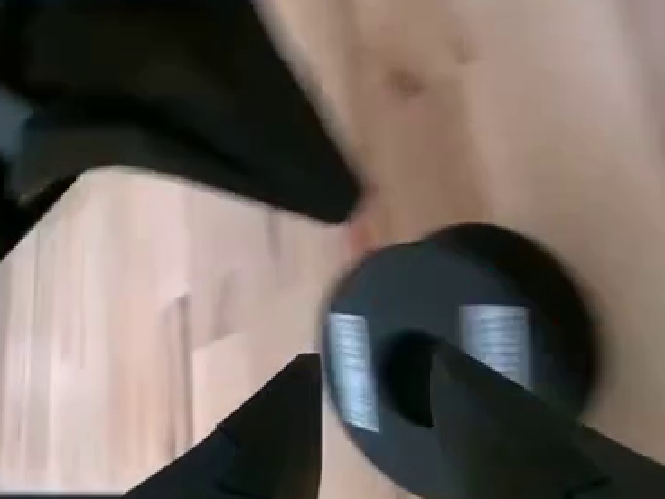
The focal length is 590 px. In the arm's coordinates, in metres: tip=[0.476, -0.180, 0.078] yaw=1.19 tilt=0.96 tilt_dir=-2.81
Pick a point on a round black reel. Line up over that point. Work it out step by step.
Round black reel: pixel (472, 290)
Spot straight below the gripper: (552, 411)
Offset right in the image ≈ 0.000 m
Offset up in the image ≈ 0.026 m
Image right, in the arm's axes = (cos(yaw), sin(yaw)) = (cos(1.19), sin(1.19)) = (0.372, 0.928)
Image up, in the arm's axes = (-sin(yaw), cos(yaw)) = (-0.928, 0.372)
Move = offset right × image right + offset up × image up = 0.000 × (0.372, 0.928) + 0.026 × (-0.928, 0.372) = (-0.024, 0.010) m
Goal = tip + move = (0.476, -0.180) + (-0.024, 0.010) = (0.452, -0.170) m
Length of the move = √((-0.024)² + 0.010²) = 0.026 m
Lined up already (within 0.02 m)? 0.026 ≥ 0.02, so no
